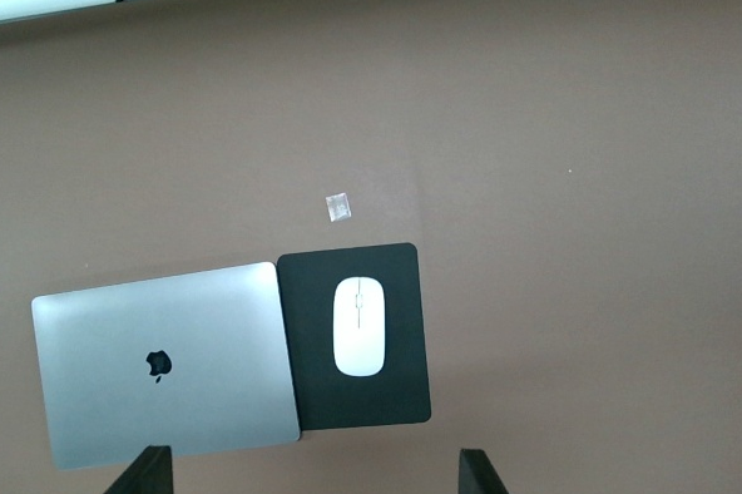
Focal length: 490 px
Would the tool's pointing direction hit within 1.1 cm of the mouse at column 359, row 309? Reply YES or NO.
Answer:
NO
On the wrist camera, does the arm need to shift up or down to be pointed dead at the small pale scrap at column 336, row 202? Tell me briefly.
Answer:
Up, in its own frame.
what is distance of the mouse at column 359, row 309 to the camera
No need to be exact. Tell me briefly.
Answer:
Looks like 55 cm.
How far past the fingertips, in the pointing direction, is the small pale scrap at column 336, row 202? No need to be exact. Tell me briefly.
Answer:
About 41 cm.
